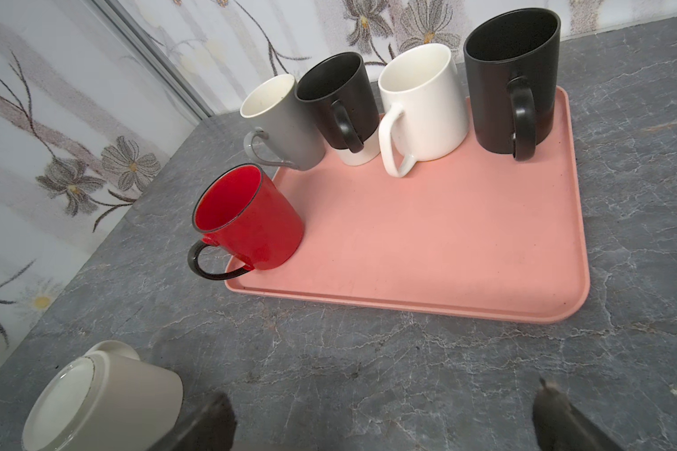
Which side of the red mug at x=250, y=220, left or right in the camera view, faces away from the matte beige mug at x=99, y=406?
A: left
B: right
B: right
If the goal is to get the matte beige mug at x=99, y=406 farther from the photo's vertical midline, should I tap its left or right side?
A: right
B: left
A: right
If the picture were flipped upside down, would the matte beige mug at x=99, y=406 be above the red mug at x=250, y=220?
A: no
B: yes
B: yes
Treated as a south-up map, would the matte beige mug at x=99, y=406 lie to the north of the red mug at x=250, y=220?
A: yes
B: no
A: yes
